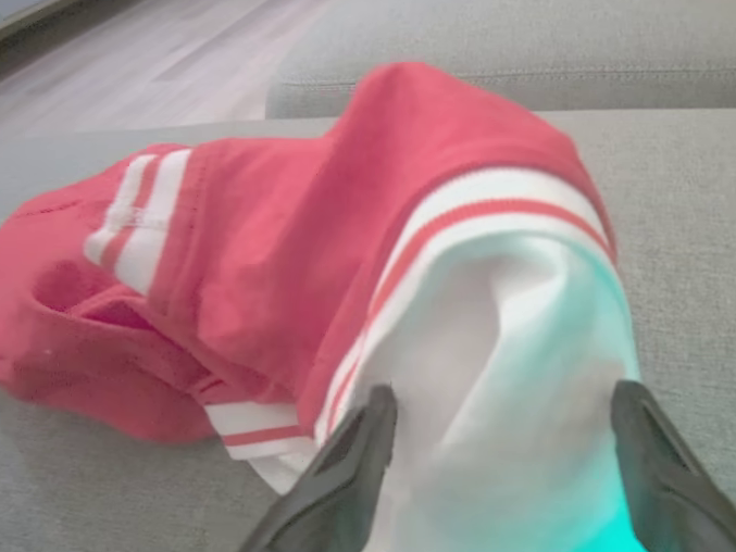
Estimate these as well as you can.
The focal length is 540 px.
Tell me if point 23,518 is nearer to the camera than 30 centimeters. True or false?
True

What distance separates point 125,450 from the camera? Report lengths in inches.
Close to 8.2 inches.

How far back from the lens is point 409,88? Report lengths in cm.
12.9 centimeters, roughly.

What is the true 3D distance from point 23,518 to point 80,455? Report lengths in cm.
Roughly 2.6 centimeters in a straight line.

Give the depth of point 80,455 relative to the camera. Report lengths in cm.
Somewhere near 21.5 centimeters.

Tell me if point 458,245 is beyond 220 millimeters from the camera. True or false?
False

